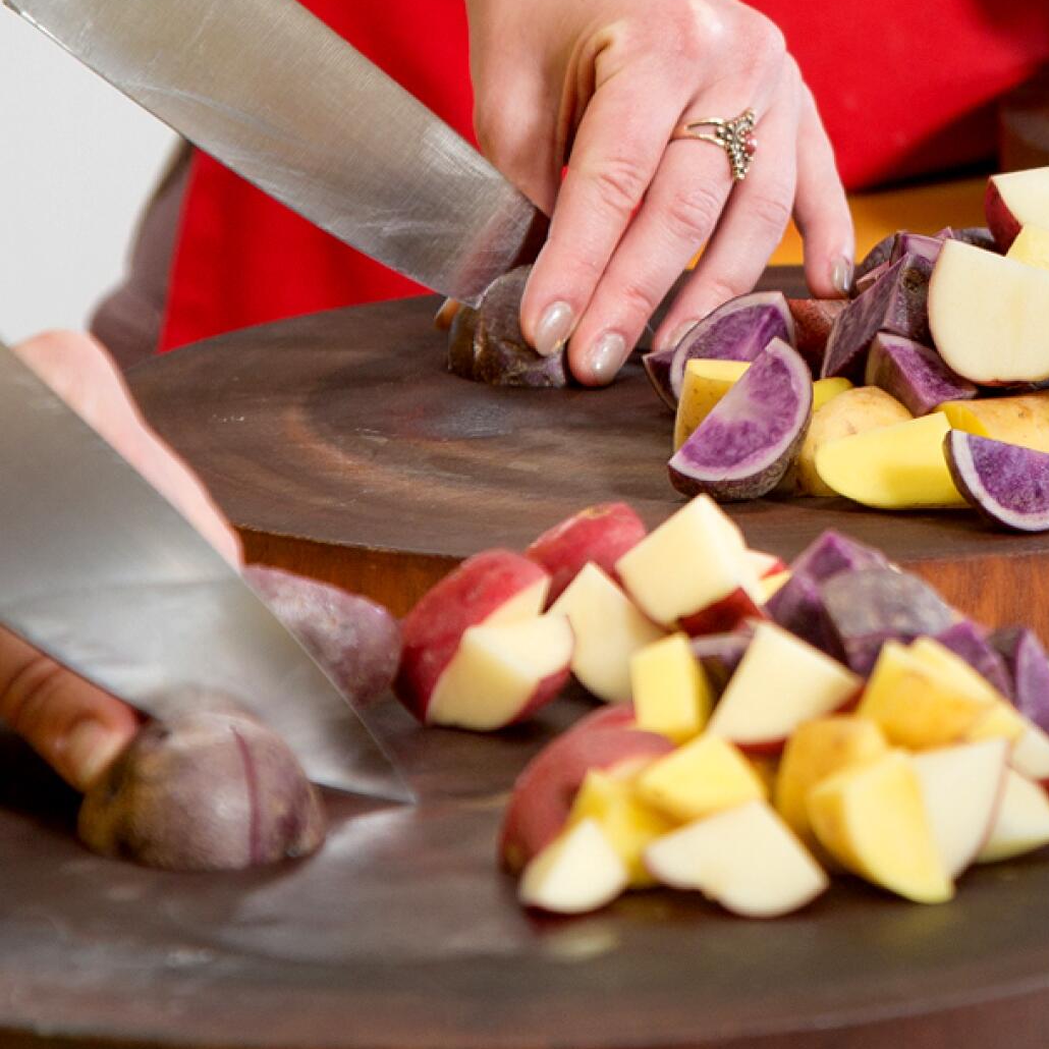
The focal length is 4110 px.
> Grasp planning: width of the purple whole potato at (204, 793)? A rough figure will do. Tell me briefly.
The purple whole potato at (204, 793) has a width of 54mm.
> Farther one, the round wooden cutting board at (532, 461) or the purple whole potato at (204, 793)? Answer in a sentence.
Comparing the purple whole potato at (204, 793) and the round wooden cutting board at (532, 461), the more distant object is the round wooden cutting board.
